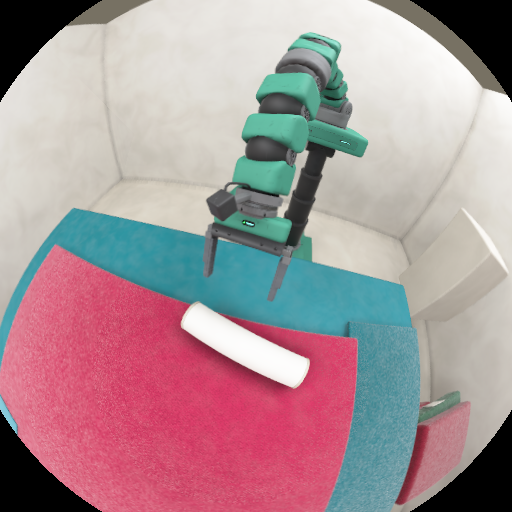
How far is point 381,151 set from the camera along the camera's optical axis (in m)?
1.244

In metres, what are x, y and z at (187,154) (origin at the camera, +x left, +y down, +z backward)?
(0.778, -1.152, -1.719)

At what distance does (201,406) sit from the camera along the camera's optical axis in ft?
0.884

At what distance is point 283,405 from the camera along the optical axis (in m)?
0.290

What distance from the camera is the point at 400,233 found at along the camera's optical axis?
1878 millimetres

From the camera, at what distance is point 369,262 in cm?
161.3

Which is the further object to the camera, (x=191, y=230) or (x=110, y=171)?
(x=110, y=171)

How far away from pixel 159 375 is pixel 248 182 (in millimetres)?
416

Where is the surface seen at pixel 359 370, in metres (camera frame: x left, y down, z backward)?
(-0.270, 0.299, -0.348)

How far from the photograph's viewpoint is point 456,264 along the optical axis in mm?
535

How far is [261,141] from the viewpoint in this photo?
196 millimetres

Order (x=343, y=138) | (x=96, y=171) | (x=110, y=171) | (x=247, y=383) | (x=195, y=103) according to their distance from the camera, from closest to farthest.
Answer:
(x=247, y=383)
(x=343, y=138)
(x=195, y=103)
(x=96, y=171)
(x=110, y=171)

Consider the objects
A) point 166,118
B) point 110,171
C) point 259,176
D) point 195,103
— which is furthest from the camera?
point 110,171

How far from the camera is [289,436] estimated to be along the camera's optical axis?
0.791 ft

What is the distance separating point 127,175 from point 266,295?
2810mm

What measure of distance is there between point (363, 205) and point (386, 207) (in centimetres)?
31.2

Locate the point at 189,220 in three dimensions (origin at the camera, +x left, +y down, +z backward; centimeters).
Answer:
(64.5, -34.4, -164.4)

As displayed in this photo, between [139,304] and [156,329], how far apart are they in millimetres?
86

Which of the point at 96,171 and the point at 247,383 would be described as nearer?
the point at 247,383

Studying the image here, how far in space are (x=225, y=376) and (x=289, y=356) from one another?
14.5cm

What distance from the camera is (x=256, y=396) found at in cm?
30.0

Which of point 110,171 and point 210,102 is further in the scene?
point 110,171

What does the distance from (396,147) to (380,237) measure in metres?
1.148
